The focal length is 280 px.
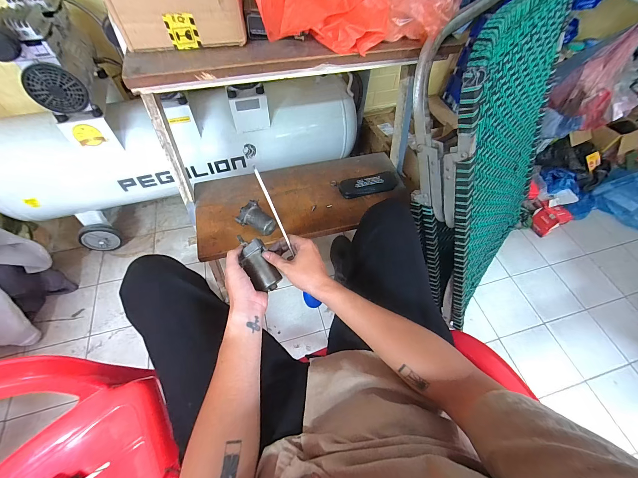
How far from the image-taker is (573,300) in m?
1.051

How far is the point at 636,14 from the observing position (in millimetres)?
1057

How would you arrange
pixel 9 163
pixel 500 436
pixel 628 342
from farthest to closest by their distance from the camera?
pixel 628 342
pixel 9 163
pixel 500 436

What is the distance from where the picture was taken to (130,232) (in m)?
1.169

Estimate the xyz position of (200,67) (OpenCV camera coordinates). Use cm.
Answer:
(-19.4, -28.2, 45.2)

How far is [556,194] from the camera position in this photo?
1.285 metres

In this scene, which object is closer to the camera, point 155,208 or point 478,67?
point 478,67

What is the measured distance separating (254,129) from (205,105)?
0.163 meters

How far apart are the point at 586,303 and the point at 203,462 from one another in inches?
53.08

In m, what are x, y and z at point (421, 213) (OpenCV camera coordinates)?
(0.265, -0.065, 0.713)

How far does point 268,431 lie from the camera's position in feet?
1.259

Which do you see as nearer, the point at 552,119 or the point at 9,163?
the point at 9,163

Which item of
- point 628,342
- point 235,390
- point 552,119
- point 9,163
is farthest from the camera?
point 552,119

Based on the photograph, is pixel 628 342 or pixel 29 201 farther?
pixel 628 342

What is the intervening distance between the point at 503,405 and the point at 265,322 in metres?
0.808

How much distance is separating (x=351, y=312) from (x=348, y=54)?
0.453 m

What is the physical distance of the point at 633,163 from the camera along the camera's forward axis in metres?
1.345

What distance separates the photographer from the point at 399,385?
1.336ft

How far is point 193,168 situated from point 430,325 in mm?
890

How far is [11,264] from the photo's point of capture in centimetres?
85.6

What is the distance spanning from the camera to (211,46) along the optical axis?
0.488 m

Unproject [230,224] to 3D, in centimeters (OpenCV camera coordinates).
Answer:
(-23.8, -3.9, 73.8)

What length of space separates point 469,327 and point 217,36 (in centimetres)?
111.8
